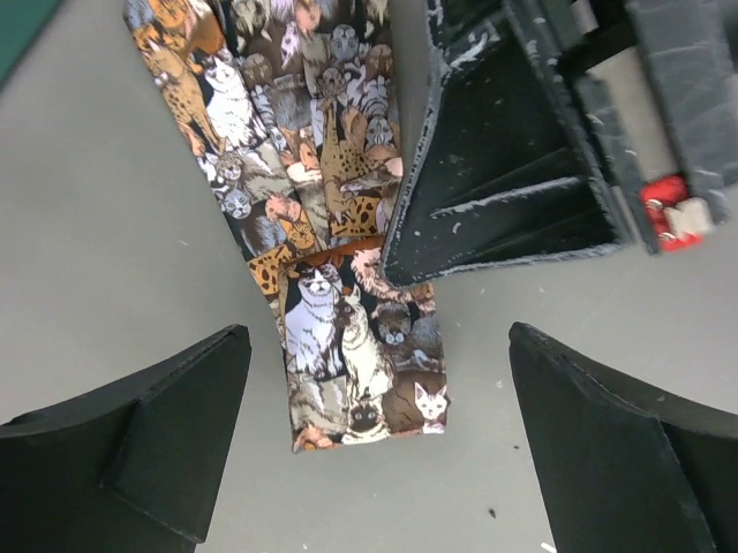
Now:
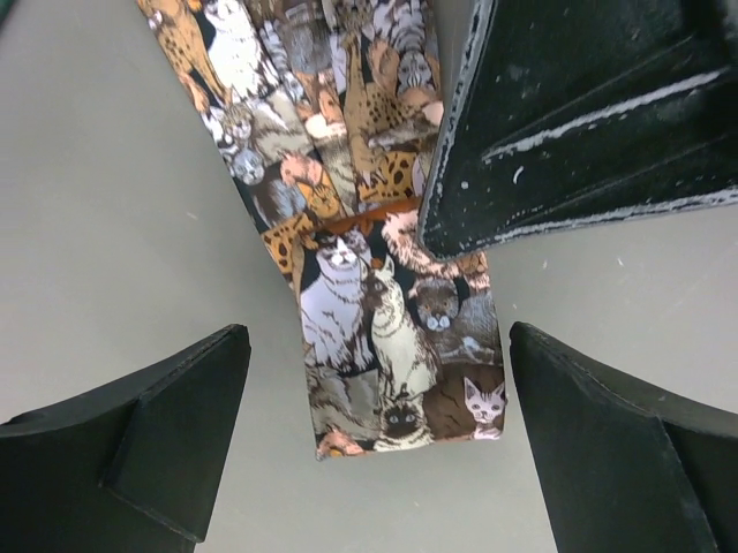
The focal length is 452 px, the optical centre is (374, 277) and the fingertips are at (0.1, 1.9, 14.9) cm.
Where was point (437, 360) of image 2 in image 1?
[393, 368]
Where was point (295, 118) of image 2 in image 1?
[279, 165]
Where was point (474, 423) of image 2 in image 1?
[423, 419]
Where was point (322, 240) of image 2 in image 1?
[302, 271]
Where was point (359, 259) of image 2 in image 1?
[332, 287]
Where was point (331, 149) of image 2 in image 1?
[308, 191]
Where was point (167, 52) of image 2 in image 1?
[170, 105]
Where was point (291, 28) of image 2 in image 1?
[278, 92]
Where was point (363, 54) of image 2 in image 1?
[338, 117]
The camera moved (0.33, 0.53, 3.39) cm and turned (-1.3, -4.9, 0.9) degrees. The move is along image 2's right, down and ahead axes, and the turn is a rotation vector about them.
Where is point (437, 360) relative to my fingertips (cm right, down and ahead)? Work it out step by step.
Match in image 1: (393, 368)
Lens distortion: small
With the camera's turn undone = (393, 368) rotated by (1.3, 4.9, -0.9) degrees = (433, 357)
Parallax in x = 433 - 437 = -4 px, too small to triangulate
Estimated depth ≈ 13.0 cm
Right of the camera = (x - centre x) * depth / focal length = (437 - 374) * 13.0 / 452 = 1.8 cm
Down from the camera = (y - centre y) * depth / focal length = (360 - 277) * 13.0 / 452 = 2.4 cm
Offset = (right, down, depth) - fingertips = (1.8, 2.4, 13.0) - (0.1, 1.9, 14.9) = (1.7, 0.5, -1.9) cm
Is that point where the fingertips would close? maybe
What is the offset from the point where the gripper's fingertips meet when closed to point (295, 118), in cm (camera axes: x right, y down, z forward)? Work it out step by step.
Match in image 1: (279, 165)
Lens distortion: small
With the camera's turn undone = (279, 165) rotated by (1.3, 4.9, -0.9) degrees = (317, 157)
Parallax in y = 157 - 118 = 39 px
Pixels from centre = 157 - 277 = -120 px
Depth = (focal length * move down - pixels from centre * move ahead) / parallax = (452 * 0.53 - (-120) * 3.39) / 39 = (239.56 - (-406.8)) / 39 = 646.36 / 39 = 16.6 cm
Right of the camera = (x - centre x) * depth / focal length = (295 - 374) * 16.6 / 452 = -2.9 cm
Down from the camera = (y - centre y) * depth / focal length = (118 - 277) * 16.6 / 452 = -5.8 cm
Offset = (right, down, depth) - fingertips = (-2.9, -5.8, 16.6) - (0.1, 1.9, 14.9) = (-3.0, -7.7, 1.7) cm
Is that point where the fingertips would close? no
